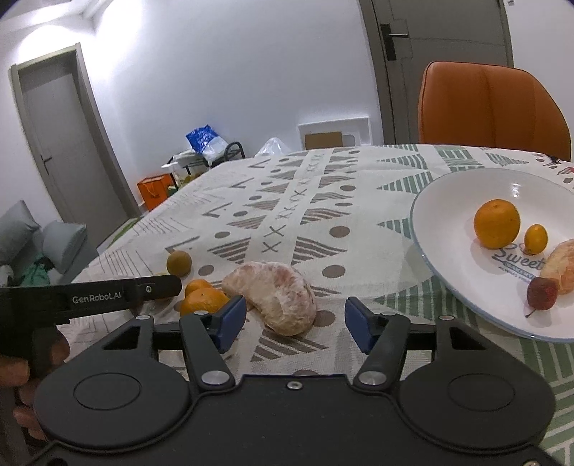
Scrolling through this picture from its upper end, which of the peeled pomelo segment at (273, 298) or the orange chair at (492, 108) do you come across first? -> The orange chair.
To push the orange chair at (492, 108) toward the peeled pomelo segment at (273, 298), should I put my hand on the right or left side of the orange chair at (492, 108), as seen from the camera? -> Right.
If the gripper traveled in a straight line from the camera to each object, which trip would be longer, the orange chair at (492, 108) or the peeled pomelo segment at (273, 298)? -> The orange chair.
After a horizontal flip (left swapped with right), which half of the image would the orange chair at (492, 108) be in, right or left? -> Left.
